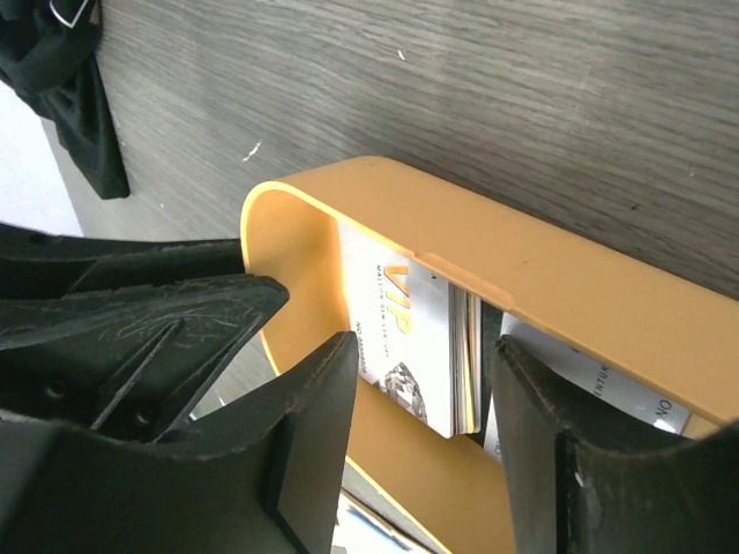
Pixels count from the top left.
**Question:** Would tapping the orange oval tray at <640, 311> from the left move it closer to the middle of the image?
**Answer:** no

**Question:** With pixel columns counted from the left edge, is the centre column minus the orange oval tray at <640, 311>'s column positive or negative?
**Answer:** negative

